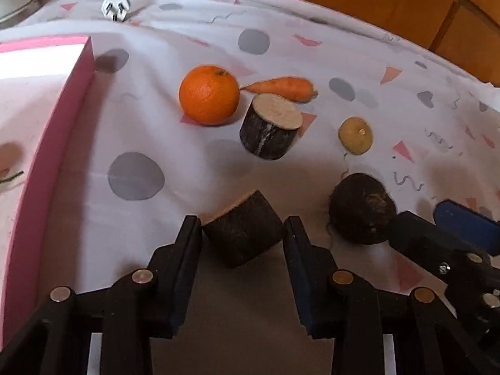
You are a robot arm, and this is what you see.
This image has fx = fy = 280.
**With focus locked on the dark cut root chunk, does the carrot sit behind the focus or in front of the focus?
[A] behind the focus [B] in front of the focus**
A

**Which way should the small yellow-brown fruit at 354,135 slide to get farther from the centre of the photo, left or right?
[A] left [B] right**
B

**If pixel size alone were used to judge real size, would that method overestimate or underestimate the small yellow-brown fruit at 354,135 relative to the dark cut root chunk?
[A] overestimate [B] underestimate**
B

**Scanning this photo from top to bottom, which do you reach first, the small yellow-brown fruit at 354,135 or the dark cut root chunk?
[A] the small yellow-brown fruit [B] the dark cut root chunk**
A

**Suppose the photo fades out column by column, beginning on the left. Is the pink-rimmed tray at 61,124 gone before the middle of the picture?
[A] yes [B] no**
A

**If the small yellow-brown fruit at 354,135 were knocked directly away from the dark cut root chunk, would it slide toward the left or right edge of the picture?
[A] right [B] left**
A

